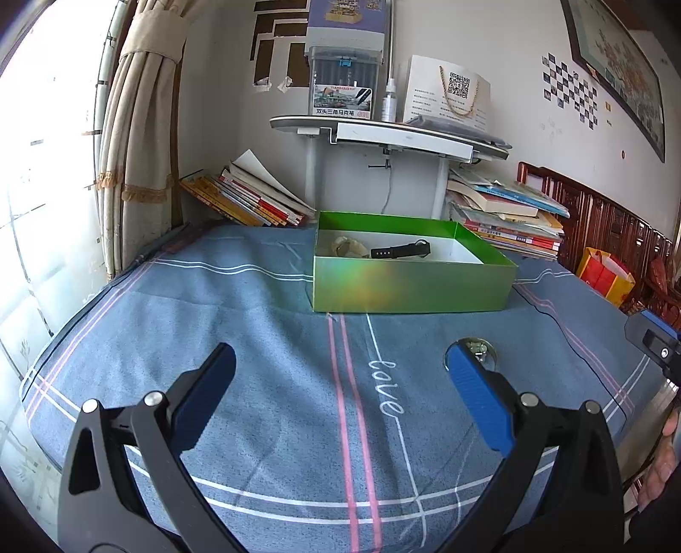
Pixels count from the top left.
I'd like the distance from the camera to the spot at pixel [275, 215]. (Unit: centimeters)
Looks like 56.1 centimeters.

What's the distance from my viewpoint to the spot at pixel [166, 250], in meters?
Depth: 0.435 meters.

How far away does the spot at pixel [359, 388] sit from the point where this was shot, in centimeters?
Around 21.4 centimeters.

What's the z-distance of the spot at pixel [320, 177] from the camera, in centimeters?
68.4 centimeters.

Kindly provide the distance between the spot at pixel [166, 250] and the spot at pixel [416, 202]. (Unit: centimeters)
I'd say 65.4 centimeters.

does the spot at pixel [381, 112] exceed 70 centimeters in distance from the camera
Nope.

